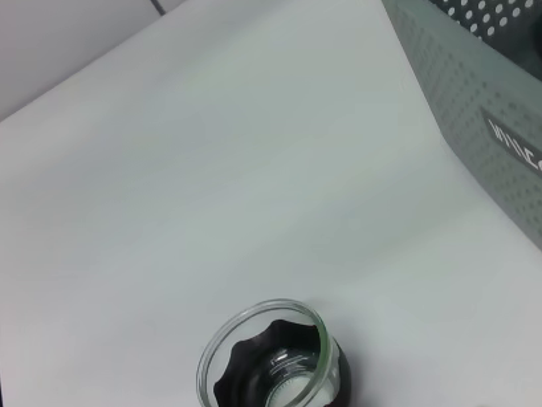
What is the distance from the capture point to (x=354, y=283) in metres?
0.478

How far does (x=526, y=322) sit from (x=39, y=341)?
1.118 feet

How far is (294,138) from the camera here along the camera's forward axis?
594 millimetres

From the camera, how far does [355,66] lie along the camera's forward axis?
0.619m

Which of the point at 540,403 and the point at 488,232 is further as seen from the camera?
the point at 488,232

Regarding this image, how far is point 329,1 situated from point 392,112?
0.177 metres

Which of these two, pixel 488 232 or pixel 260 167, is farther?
pixel 260 167

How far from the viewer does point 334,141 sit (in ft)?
1.875

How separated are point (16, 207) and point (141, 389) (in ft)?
0.910

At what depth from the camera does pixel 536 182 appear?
36.0 cm

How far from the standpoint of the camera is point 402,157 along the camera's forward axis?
53.0 cm

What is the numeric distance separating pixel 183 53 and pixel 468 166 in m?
0.358

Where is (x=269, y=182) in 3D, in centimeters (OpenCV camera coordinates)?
(-0.1, -1.5, 57.4)

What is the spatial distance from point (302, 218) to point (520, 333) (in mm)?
174

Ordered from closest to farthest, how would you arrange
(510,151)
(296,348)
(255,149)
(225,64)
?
(510,151), (296,348), (255,149), (225,64)

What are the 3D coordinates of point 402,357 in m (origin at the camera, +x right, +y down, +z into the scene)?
(0.070, 0.082, 0.430)

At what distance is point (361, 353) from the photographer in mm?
443

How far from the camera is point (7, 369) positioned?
0.573 meters

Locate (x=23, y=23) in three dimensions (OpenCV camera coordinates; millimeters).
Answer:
(-239, -174, 783)

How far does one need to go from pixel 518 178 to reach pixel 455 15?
16.1cm

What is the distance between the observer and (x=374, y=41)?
629 mm

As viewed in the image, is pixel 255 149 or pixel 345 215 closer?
pixel 345 215

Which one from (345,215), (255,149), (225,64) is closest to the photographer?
(345,215)
